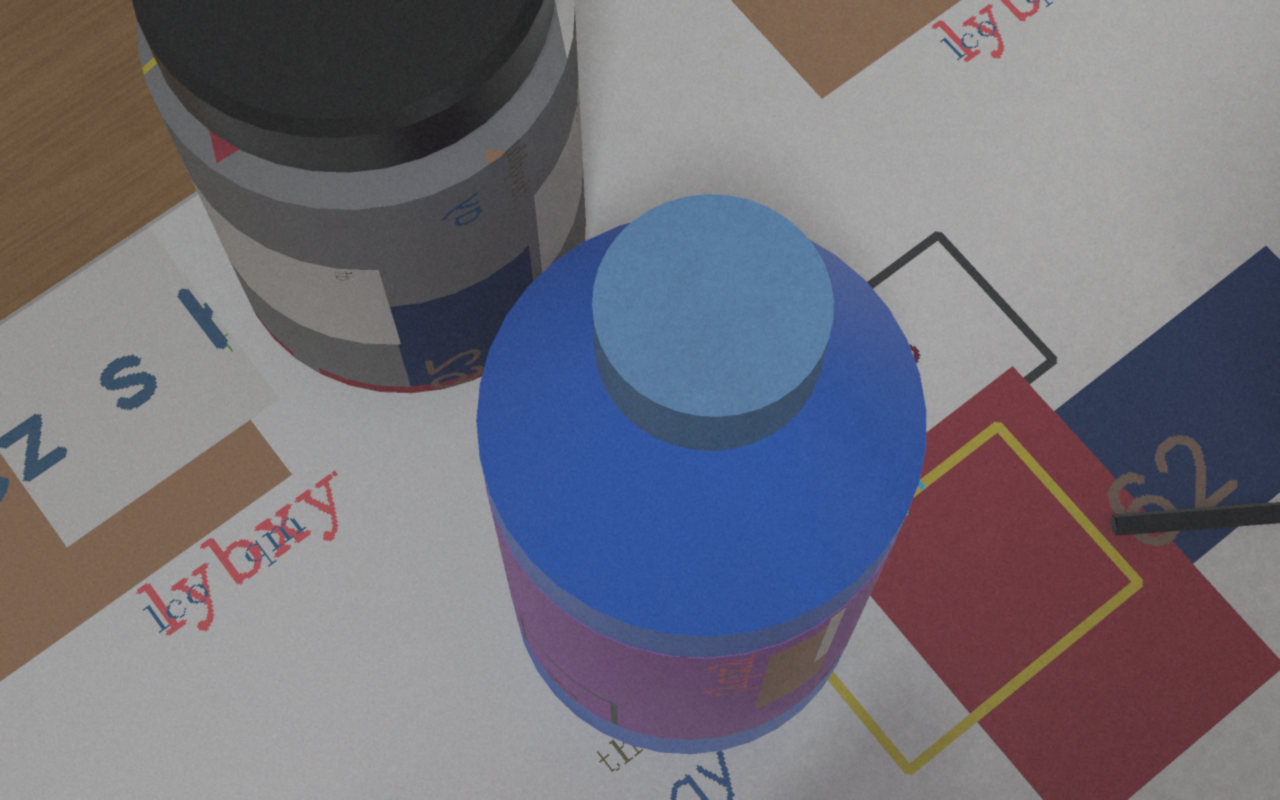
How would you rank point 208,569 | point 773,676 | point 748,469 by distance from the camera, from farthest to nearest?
1. point 208,569
2. point 773,676
3. point 748,469

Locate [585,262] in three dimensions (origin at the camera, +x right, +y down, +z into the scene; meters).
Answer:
(-0.008, -0.020, 0.277)

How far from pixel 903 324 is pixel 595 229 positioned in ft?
0.21

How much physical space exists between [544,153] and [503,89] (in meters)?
0.03

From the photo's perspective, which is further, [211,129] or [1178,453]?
[1178,453]

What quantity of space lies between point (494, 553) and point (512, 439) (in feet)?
0.34

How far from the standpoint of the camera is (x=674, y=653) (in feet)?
0.91

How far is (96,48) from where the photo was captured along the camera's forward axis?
44.95 inches

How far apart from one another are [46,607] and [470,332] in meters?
0.10

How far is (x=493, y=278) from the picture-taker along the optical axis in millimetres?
336

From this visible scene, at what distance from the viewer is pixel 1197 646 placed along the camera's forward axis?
0.36 m

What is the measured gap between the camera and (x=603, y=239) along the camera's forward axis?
0.28 meters

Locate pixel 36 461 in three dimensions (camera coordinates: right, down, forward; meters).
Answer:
(-0.117, 0.012, 0.373)

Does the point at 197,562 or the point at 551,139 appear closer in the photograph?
the point at 551,139

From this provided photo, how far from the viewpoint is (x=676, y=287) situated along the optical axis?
0.24m

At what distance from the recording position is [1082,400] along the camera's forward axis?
1.242ft

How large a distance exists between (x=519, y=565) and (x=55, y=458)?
0.13m

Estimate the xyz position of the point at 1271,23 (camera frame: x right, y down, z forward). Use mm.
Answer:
(134, -80, 408)

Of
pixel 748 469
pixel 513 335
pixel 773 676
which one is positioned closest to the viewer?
pixel 748 469

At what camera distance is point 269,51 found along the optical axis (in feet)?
0.93

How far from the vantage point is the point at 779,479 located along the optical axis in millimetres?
254

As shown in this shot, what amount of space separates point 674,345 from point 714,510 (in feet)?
0.09
